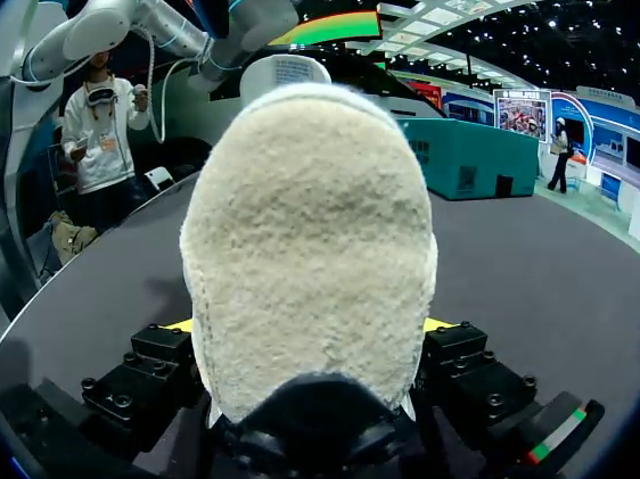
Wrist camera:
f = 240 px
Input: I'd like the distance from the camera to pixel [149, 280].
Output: 19.3 centimeters
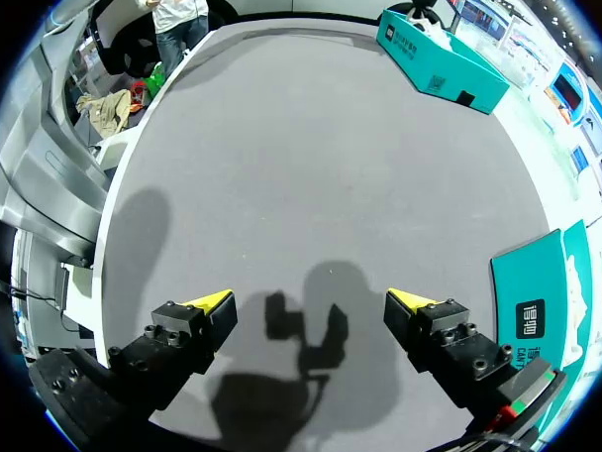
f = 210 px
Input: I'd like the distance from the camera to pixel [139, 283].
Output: 21.5 centimeters
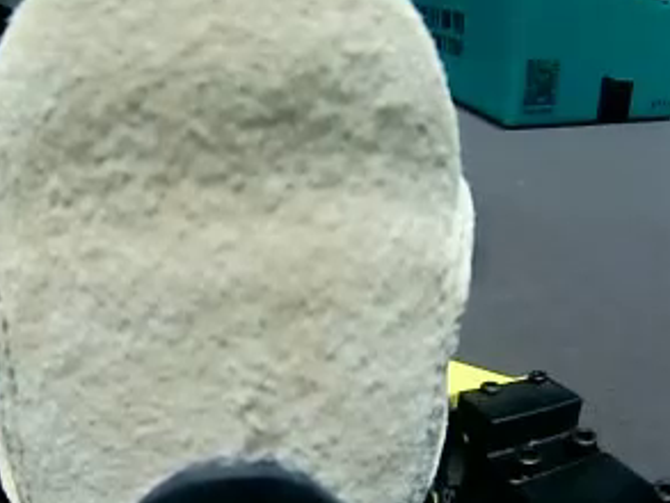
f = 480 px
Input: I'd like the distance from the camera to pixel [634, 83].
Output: 42.9 centimeters
